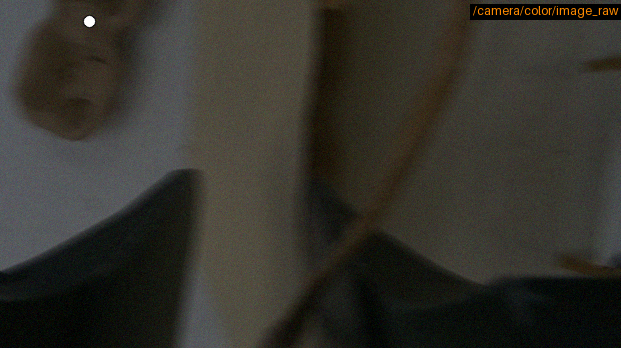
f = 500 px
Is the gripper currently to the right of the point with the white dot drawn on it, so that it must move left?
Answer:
Yes.
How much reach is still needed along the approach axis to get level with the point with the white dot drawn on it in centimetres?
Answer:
27.6
